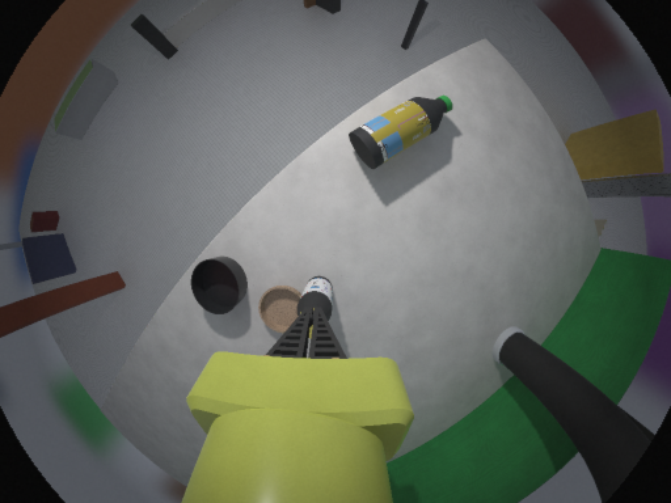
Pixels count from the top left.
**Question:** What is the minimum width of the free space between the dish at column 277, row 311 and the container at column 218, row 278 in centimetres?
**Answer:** 2.9 cm.

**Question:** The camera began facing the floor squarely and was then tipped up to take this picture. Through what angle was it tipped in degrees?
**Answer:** 7 deg.

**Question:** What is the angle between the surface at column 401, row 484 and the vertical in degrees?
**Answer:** 0 deg.

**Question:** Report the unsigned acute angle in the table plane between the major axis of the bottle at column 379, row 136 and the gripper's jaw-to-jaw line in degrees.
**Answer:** 35 deg.

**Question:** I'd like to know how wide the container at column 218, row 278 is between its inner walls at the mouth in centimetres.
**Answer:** 8.9 cm.

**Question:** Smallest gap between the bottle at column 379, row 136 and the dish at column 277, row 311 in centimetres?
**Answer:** 21.8 cm.

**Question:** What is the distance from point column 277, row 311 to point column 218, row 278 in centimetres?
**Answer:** 11.7 cm.

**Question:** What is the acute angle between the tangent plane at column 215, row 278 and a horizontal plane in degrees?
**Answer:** 0 deg.

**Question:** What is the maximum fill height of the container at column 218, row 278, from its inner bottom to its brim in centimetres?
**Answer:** 3.5 cm.

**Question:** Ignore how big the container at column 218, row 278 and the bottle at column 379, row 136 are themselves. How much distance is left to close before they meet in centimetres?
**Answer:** 25.9 cm.

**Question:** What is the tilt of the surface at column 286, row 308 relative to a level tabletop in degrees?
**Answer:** 0 deg.

